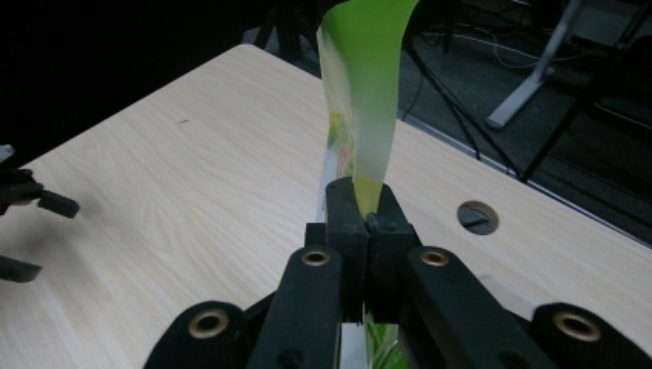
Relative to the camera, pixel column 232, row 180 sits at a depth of 462 mm.
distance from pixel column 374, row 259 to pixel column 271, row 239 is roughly 339 mm
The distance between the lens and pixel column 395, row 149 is 484 mm.
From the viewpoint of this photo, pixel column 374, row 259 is 79 mm away.
